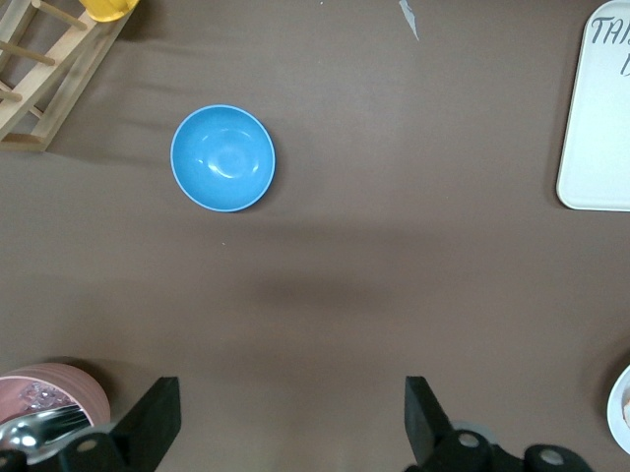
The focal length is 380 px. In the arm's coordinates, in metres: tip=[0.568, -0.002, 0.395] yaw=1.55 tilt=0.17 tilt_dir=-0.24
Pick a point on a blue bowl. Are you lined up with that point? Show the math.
Blue bowl: at (222, 156)
Where the gripper would land: (320, 213)
Gap right in the image ≈ -0.134 m
Gap up in the image ≈ 0.084 m
Image right, in the arm's axes = (cos(yaw), sin(yaw)) = (cos(1.55), sin(1.55)) = (0.021, 1.000)
Image up, in the arm's axes = (-sin(yaw), cos(yaw)) = (-1.000, 0.021)
Move = gap right · image right + gap up · image up = -0.134 · (0.021, 1.000) + 0.084 · (-1.000, 0.021) = (-0.087, -0.132) m
Goal = tip + move = (0.568, -0.002) + (-0.087, -0.132) = (0.481, -0.134) m
Distance to move = √((-0.087)² + (-0.132)²) = 0.158 m
Lined up (within 0.02 m)? 0.158 ≥ 0.02, so no
